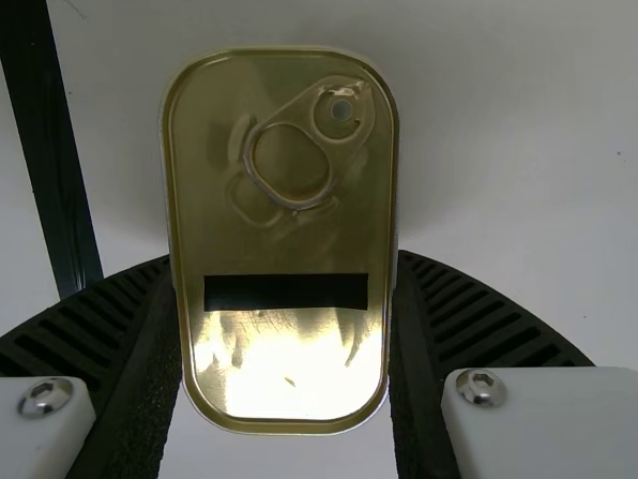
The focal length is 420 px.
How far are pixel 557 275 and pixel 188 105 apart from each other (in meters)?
0.143

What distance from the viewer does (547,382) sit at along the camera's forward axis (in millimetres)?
64

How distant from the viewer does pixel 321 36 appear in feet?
0.441

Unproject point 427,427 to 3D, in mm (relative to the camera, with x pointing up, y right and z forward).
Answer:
(-29, 17, 64)

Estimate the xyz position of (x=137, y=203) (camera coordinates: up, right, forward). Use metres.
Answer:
(0.013, -0.064, 0.148)

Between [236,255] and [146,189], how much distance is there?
0.069 meters

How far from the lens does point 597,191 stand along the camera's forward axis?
0.149 meters

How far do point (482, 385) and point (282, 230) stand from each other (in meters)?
0.051

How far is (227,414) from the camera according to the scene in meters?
0.106

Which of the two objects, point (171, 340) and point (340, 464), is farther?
point (340, 464)

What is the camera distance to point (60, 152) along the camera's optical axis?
0.143 metres

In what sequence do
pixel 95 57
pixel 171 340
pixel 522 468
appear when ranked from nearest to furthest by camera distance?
pixel 522 468
pixel 171 340
pixel 95 57

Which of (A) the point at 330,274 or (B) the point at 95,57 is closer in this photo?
(A) the point at 330,274

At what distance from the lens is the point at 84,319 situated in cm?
8.6

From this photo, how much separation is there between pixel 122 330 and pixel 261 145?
48 mm

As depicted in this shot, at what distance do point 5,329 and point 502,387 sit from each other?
6.99 inches

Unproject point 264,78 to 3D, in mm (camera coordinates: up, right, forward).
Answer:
(33, -11, 87)

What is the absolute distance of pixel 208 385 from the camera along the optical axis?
104 millimetres

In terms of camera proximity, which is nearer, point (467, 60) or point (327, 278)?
point (327, 278)

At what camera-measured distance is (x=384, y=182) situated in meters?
0.093

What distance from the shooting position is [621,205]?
151 millimetres

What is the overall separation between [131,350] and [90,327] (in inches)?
0.49

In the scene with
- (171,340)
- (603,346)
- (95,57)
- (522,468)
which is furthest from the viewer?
(603,346)
